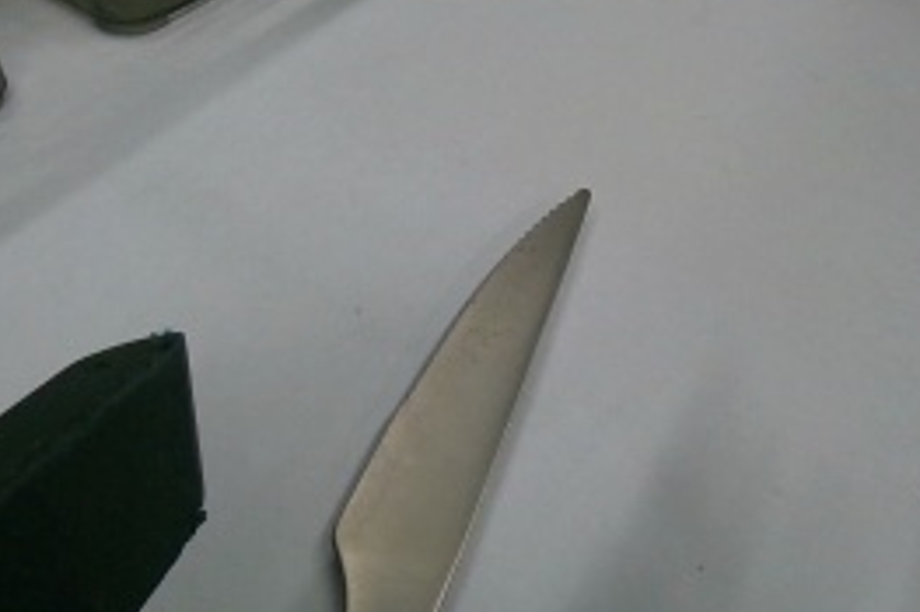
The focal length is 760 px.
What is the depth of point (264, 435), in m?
0.133
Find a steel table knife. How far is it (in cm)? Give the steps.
Location: (456, 431)
Opposite edges: (380, 434), (491, 474)
Apparent span = √((491 − 380)² + (474 − 434)²) = 118 px
Real span ≈ 2.1 cm
Distance = focal length × real span / apparent span = 760 × 2.1 / 118 = 13.5 cm
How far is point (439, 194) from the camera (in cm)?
17.7
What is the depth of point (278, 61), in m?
0.198
